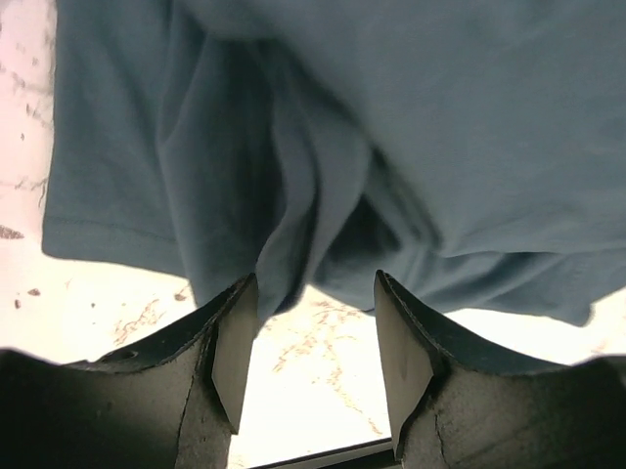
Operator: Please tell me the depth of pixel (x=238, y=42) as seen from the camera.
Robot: 15 cm.
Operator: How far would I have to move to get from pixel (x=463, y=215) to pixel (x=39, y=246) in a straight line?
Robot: 21 cm.
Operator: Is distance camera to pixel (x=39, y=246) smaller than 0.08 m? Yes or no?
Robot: No.
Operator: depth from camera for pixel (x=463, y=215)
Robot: 19 cm.
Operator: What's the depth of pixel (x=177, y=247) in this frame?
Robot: 19 cm.
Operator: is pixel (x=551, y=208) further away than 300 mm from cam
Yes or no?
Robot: No.
